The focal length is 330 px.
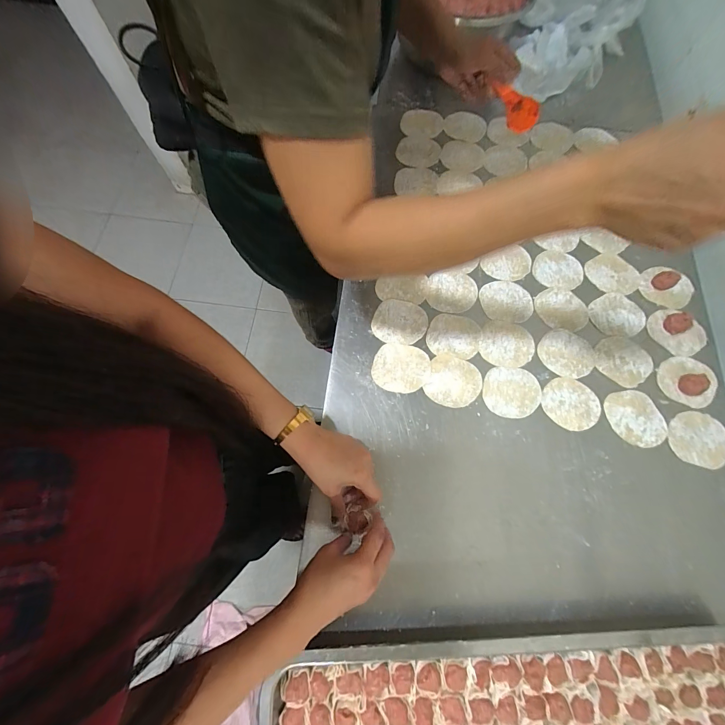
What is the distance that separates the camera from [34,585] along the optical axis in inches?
4.94

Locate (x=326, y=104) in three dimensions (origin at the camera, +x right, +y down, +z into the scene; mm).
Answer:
(-27, -194, 245)

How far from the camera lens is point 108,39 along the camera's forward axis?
1084 mm

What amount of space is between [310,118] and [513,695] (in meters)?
0.59

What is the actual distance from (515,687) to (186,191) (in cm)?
180.5

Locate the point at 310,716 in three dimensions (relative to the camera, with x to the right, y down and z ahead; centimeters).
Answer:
(-5.4, 36.5, 33.8)

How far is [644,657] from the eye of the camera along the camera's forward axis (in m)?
0.36

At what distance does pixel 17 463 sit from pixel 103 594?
70mm

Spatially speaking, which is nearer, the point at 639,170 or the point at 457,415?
the point at 639,170

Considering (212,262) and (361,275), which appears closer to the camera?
(361,275)

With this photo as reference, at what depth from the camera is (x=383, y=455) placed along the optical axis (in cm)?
45.8

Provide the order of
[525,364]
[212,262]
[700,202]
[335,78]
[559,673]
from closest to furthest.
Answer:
[700,202]
[335,78]
[559,673]
[525,364]
[212,262]

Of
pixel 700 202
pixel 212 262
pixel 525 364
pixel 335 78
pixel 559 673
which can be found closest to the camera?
pixel 700 202

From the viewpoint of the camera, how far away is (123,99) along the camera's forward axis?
1.23 metres

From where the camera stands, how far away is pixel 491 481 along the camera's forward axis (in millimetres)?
447

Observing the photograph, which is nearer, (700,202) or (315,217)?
(700,202)

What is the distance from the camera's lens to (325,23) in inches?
8.68

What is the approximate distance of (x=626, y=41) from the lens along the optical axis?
660 millimetres

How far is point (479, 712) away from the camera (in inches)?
13.59

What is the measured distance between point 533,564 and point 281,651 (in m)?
0.32

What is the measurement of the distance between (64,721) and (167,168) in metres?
1.72

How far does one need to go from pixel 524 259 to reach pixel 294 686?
2.177 ft

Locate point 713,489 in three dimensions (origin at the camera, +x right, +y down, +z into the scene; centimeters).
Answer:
(47.6, 17.3, 44.4)
